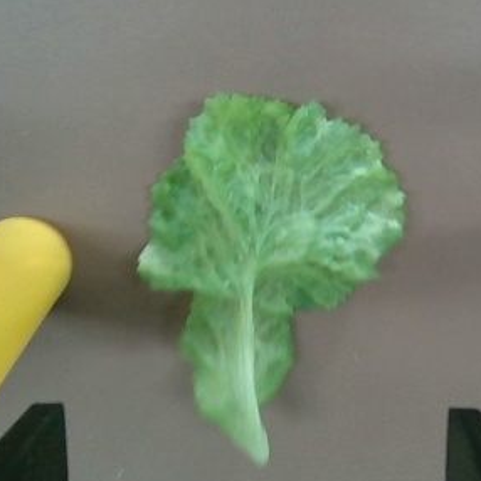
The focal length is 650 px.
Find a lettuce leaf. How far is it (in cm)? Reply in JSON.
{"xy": [280, 204], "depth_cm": 30.2}
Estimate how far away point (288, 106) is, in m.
0.301
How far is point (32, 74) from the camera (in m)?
0.298
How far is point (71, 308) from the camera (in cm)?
33.2
